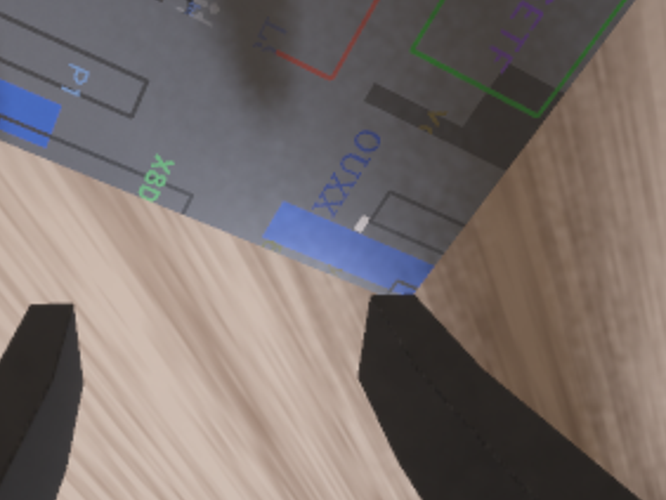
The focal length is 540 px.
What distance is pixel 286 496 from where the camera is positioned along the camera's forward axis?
23.2cm

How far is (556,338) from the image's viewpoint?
0.228 m

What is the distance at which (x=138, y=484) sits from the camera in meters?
0.206

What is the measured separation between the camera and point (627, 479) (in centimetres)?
28.0

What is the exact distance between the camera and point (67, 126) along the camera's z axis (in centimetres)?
12.5

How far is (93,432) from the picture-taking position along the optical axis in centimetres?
18.8
